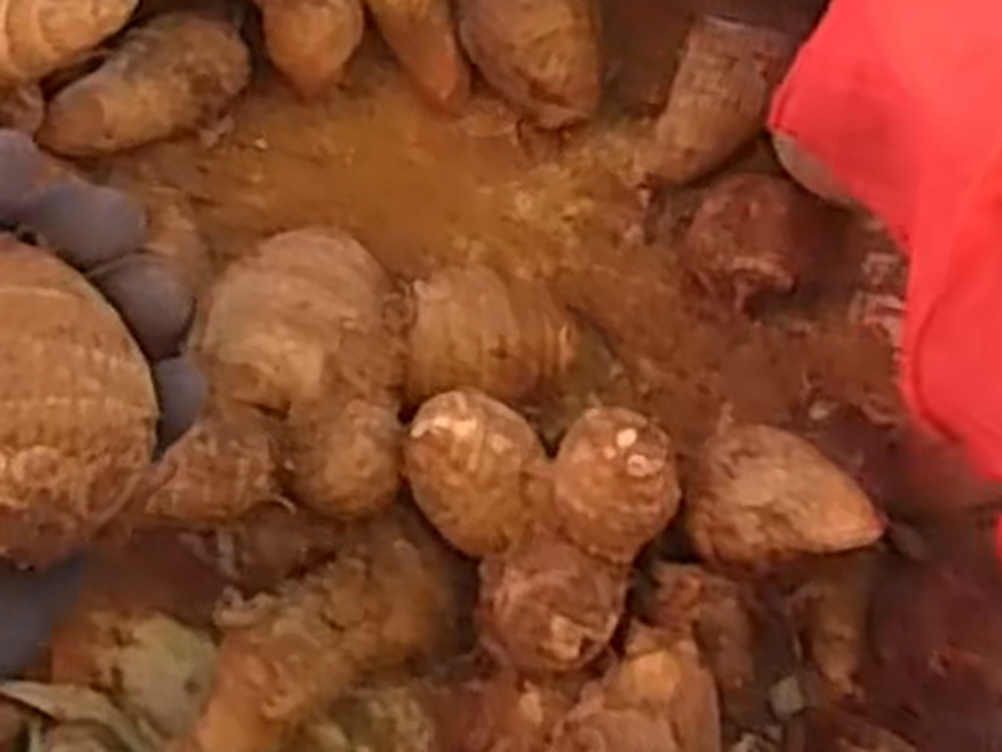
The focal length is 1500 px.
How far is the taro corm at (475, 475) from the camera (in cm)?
42.4
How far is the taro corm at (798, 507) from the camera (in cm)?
39.7
